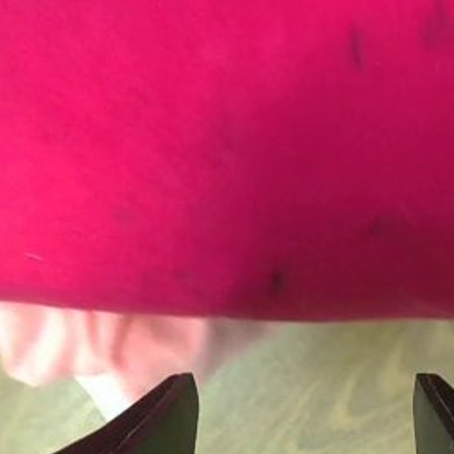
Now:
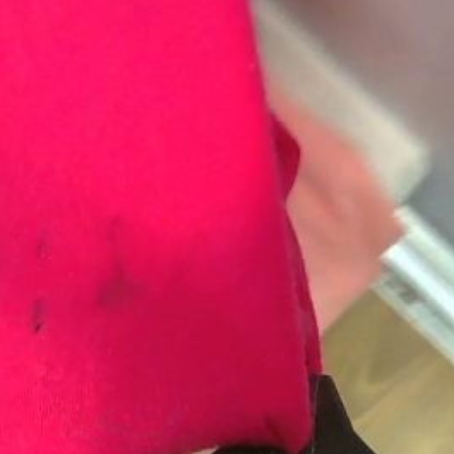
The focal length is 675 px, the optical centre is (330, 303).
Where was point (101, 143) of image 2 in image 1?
out of view
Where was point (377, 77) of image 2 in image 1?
out of view
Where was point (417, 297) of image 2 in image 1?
out of view
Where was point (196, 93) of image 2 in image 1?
out of view
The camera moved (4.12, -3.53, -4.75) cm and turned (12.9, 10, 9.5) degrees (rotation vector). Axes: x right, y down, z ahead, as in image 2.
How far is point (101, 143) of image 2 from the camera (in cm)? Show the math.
Same point in image 1: out of view, so can't triangulate
Estimated depth ≈ 16.7 cm
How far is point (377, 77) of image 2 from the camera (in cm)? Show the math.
Same point in image 1: out of view, so can't triangulate
Estimated depth ≈ 22.7 cm
